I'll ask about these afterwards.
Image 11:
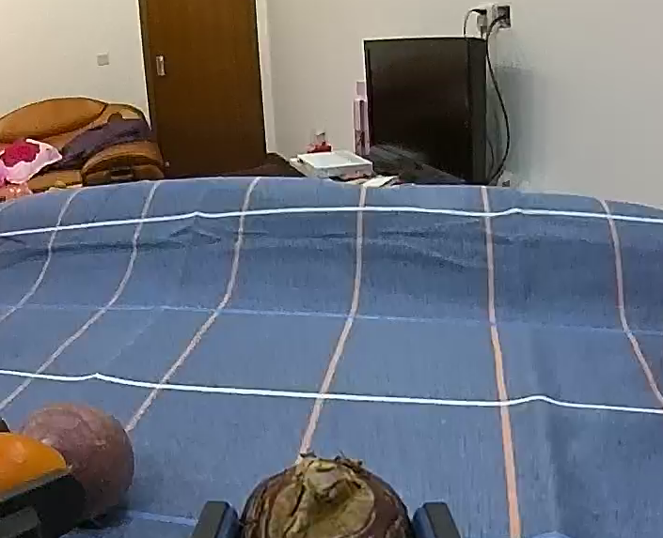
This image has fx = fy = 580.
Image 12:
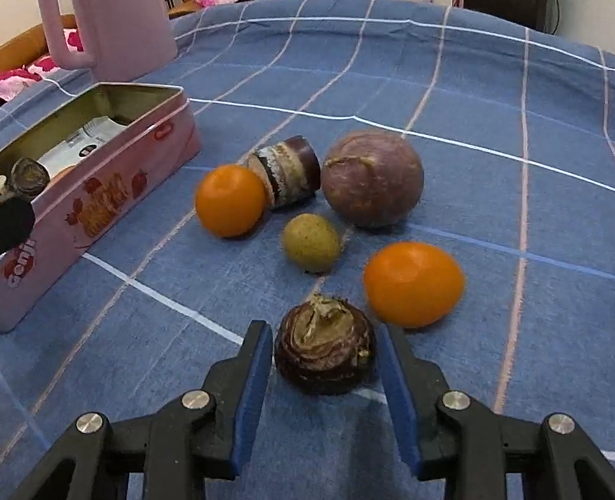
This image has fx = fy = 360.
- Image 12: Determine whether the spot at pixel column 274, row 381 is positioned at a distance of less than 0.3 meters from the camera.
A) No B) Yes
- B
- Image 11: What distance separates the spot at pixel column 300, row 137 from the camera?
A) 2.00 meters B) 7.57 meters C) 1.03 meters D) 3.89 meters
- D
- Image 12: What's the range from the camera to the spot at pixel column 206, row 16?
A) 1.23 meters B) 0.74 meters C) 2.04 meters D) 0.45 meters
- D
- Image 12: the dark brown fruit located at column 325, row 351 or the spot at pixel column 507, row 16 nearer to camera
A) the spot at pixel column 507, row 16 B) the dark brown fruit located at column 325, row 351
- B
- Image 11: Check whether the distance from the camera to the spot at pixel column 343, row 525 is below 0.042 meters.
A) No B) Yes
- A
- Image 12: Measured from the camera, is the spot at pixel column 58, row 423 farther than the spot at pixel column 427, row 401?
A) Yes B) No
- A
